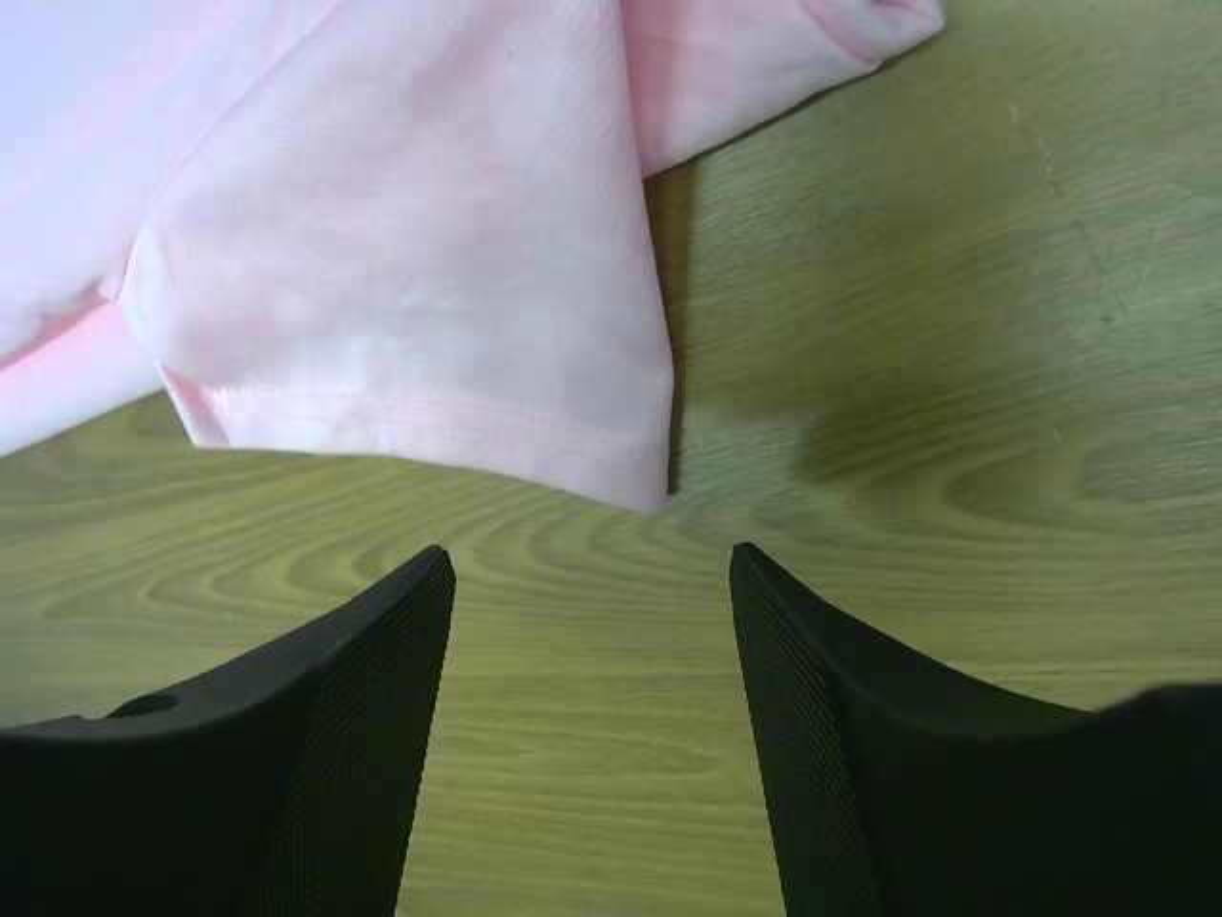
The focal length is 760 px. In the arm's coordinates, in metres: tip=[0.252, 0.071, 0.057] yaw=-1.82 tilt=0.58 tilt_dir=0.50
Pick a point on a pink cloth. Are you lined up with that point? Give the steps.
Pink cloth: at (350, 224)
Spot straight below the gripper: (651, 487)
Gap right in the image ≈ -0.066 m
Gap up in the image ≈ 0.057 m
Image right, in the arm's axes = (cos(yaw), sin(yaw)) = (cos(-1.82), sin(-1.82)) = (-0.247, -0.969)
Image up, in the arm's axes = (-sin(yaw), cos(yaw)) = (0.969, -0.247)
Move = gap right * image right + gap up * image up = -0.066 * (-0.247, -0.969) + 0.057 * (0.969, -0.247) = (0.072, 0.050) m
Goal = tip + move = (0.252, 0.071) + (0.072, 0.050) = (0.324, 0.121) m
Length of the move = sqrt(0.072^2 + 0.050^2) = 0.088 m
Lined up (within 0.02 m)? 0.088 >= 0.02, so no
